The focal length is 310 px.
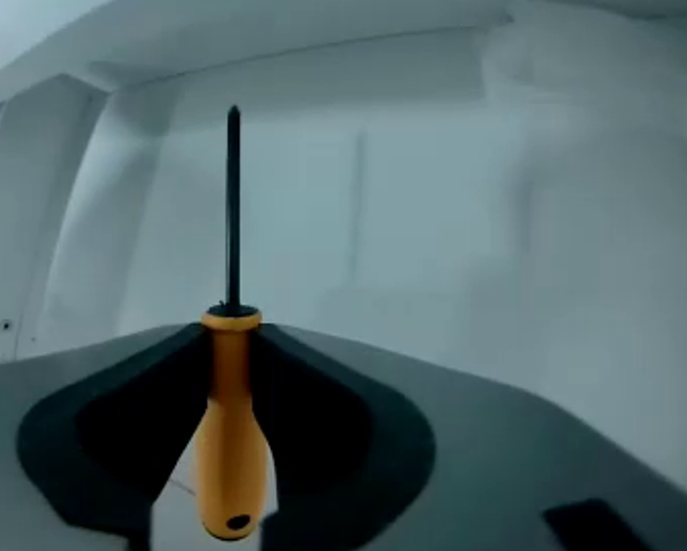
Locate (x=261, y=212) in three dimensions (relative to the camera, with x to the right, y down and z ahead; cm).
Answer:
(-4.6, -3.5, 17.0)

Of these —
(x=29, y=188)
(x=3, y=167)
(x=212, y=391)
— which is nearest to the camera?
(x=212, y=391)

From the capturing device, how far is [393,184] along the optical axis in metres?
0.16

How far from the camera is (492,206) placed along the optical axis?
5.91 inches

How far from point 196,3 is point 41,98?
0.935ft

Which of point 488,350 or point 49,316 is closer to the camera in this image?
point 488,350

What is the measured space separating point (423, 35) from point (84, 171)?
301mm

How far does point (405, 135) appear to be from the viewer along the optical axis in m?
0.16

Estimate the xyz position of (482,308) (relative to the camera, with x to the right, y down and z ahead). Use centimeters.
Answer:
(6.3, 1.6, 14.9)

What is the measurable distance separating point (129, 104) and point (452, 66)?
10.38 inches

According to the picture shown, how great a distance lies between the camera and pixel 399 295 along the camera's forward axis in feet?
0.51

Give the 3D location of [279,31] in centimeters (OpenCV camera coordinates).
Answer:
(-3.1, -15.1, 15.1)

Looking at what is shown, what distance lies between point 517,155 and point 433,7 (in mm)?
90

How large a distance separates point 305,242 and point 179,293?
8.6 centimetres

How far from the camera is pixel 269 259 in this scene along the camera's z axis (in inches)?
6.58

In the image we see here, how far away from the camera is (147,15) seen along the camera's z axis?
43 mm

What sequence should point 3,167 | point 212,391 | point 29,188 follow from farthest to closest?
point 29,188 → point 3,167 → point 212,391

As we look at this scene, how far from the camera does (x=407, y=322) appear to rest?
0.15 m

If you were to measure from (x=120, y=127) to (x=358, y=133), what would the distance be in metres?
0.21

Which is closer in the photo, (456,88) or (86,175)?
(456,88)

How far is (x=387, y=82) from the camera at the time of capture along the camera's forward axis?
16.1cm

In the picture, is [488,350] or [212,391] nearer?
[212,391]

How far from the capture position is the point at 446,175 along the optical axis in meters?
0.15
